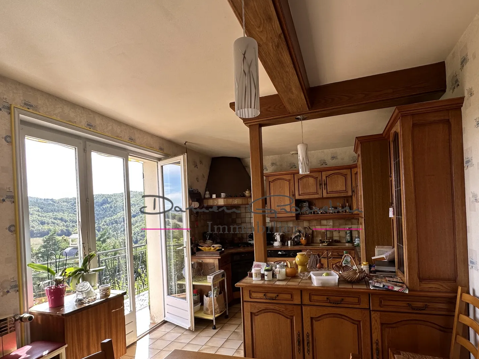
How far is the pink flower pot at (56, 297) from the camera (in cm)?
221.3
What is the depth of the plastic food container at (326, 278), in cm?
219.5
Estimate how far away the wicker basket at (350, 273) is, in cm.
224.2
